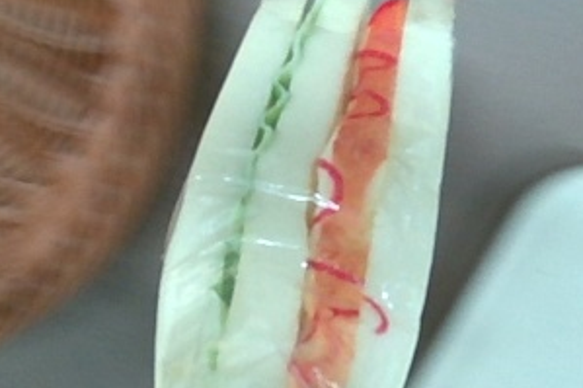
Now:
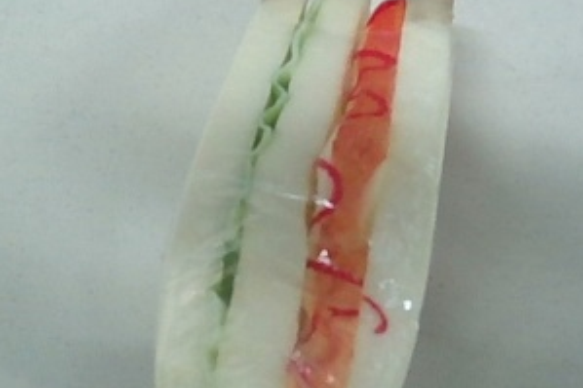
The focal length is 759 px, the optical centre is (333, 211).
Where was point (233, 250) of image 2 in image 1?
moved
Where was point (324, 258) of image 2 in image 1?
moved
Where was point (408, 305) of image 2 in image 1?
moved
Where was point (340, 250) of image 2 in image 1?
moved
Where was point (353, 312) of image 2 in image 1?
moved
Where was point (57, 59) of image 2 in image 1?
out of view
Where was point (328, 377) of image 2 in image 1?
moved
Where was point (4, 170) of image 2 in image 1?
out of view
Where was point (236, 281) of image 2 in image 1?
moved
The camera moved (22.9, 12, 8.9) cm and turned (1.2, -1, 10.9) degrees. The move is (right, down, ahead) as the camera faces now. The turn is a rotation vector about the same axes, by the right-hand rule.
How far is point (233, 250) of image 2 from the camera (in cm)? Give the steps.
Same point in image 1: it moved, so can't triangulate
Depth ≈ 14.5 cm
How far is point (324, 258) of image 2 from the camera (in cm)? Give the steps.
Same point in image 1: it moved, so can't triangulate
Depth ≈ 14.5 cm
